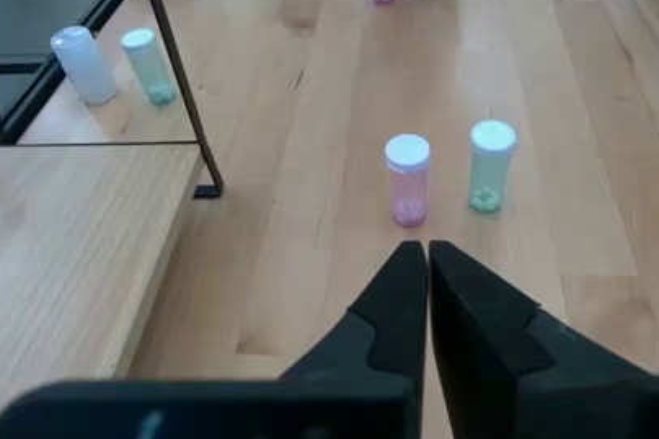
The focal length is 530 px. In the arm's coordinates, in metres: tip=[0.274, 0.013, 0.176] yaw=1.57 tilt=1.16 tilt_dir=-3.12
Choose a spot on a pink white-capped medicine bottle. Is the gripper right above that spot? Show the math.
Pink white-capped medicine bottle: at (406, 150)
Going straight down, the gripper lands: below the image
Offset right in the image ≈ 0.000 m
Offset up in the image ≈ 0.172 m
Image right, in the arm's axes = (cos(yaw), sin(yaw)) = (cos(1.57), sin(1.57)) = (0.001, 1.000)
Image up, in the arm's axes = (-sin(yaw), cos(yaw)) = (-1.000, 0.001)
Move = offset right * image right + offset up * image up = 0.000 * (0.001, 1.000) + 0.172 * (-1.000, 0.001) = (-0.172, 0.000) m
New position = tip + move = (0.274, 0.013) + (-0.172, 0.000) = (0.102, 0.013) m
Length of the move = sqrt((-0.172)^2 + 0.000^2) = 0.172 m
Lined up (within 0.02 m)? 0.172 >= 0.02, so no
